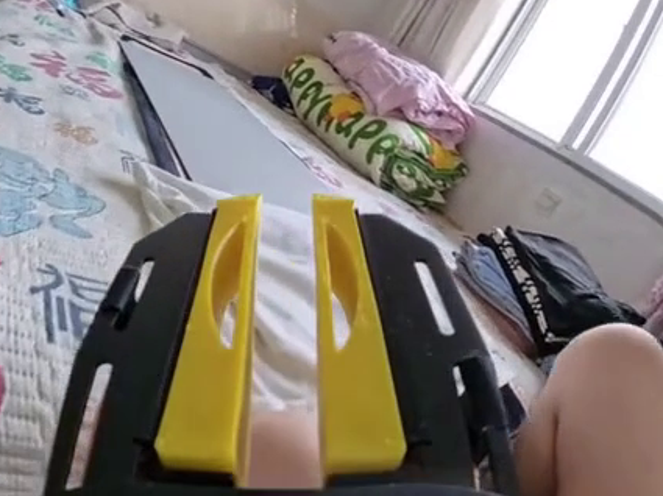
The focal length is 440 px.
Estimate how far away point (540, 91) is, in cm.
254.3
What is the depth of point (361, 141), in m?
2.231
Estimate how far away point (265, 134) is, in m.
1.545
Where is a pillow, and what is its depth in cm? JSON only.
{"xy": [393, 156], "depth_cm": 218.9}
